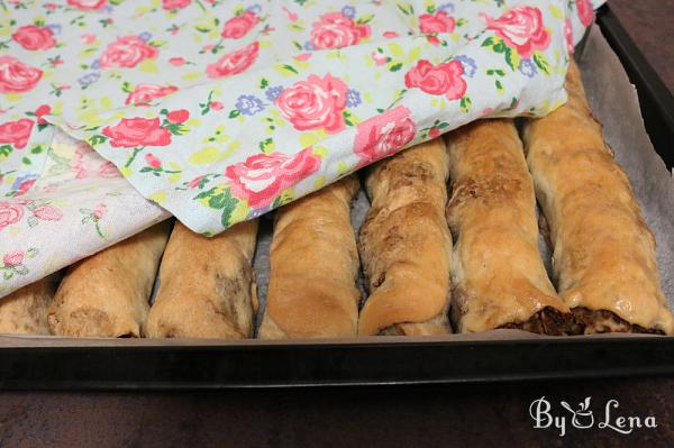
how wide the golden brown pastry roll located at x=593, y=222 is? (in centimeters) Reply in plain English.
My estimate is 5.3 cm.
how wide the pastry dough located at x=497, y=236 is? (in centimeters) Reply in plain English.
My estimate is 4.7 cm.
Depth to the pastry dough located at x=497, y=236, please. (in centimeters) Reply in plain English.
That's 58.4 cm.
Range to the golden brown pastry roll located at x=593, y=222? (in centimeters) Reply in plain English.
Around 59.1 cm.
